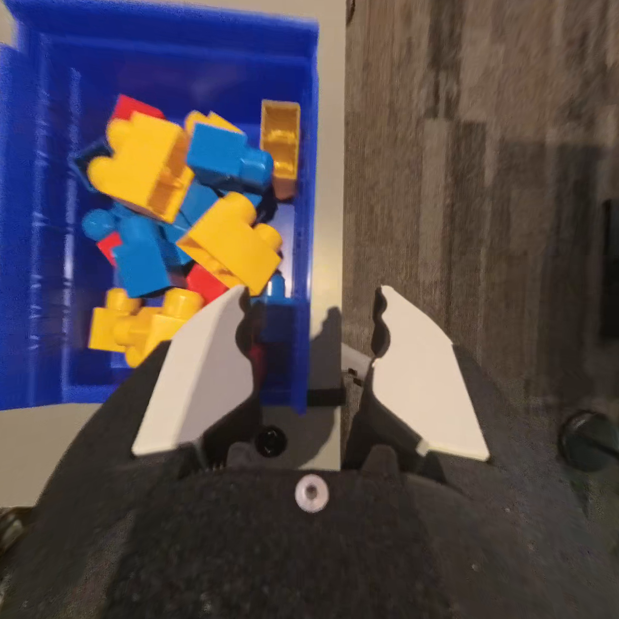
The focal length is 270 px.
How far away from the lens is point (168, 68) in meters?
0.22

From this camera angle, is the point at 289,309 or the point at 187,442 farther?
the point at 289,309

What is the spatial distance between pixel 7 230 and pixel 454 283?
3.818 feet

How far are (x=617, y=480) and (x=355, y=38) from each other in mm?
2059

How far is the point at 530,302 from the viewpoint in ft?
3.48

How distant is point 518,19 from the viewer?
1.04 meters

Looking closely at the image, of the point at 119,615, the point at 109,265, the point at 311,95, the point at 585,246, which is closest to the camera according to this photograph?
the point at 119,615

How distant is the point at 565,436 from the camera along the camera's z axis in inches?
41.36

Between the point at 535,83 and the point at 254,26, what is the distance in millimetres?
1444

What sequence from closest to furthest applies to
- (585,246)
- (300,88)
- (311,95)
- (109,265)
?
(311,95), (300,88), (109,265), (585,246)

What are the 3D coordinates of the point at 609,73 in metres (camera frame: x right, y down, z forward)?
(1.208, -0.948, 1.052)

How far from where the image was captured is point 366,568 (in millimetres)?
41

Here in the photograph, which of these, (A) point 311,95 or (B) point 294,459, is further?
(B) point 294,459

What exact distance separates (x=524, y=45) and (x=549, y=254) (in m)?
0.83

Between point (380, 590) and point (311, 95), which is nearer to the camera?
point (380, 590)

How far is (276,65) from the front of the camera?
0.21 metres

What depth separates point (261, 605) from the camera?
0.04 meters

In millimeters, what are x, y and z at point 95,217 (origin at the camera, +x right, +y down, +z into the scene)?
(-175, -75, 223)

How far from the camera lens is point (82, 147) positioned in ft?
0.77

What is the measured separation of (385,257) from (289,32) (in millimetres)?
900

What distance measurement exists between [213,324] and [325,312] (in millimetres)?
203

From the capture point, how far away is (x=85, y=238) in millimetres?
242

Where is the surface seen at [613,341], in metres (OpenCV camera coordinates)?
(1.244, 0.131, 1.078)
